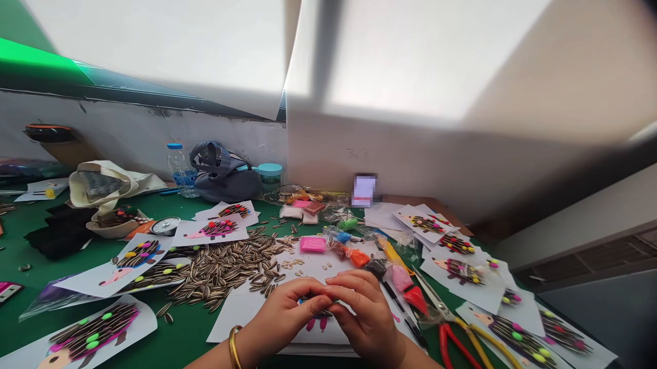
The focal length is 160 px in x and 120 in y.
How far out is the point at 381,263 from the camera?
1.258ft

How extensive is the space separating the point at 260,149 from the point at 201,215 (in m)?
0.310

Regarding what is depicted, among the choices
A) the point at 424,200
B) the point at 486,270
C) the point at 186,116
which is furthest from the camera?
the point at 424,200

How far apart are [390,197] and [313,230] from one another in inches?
14.21

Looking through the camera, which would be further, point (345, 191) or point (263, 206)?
point (345, 191)

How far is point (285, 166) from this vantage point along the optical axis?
0.574 m

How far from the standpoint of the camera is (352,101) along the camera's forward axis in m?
0.410

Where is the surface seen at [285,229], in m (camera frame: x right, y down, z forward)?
(-0.108, 0.164, 0.478)

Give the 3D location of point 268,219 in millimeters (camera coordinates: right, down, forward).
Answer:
(-163, 133, 499)

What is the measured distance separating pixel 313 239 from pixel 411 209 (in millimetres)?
357

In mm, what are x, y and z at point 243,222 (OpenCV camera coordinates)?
(-219, 132, 458)

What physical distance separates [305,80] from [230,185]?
0.439 meters

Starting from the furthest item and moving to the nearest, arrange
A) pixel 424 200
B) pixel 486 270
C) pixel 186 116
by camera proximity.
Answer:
1. pixel 424 200
2. pixel 186 116
3. pixel 486 270

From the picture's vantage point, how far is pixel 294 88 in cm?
39.4

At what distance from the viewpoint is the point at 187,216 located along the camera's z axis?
2.001 feet

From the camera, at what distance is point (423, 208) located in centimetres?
56.9

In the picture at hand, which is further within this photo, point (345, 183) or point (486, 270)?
point (345, 183)

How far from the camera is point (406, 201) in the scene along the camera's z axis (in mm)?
648

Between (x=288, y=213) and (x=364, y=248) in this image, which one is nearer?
(x=364, y=248)

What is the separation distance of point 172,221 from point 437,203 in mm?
876

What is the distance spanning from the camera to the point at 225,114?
0.448m

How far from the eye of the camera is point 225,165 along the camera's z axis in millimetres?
459

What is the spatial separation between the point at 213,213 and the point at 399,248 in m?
0.533
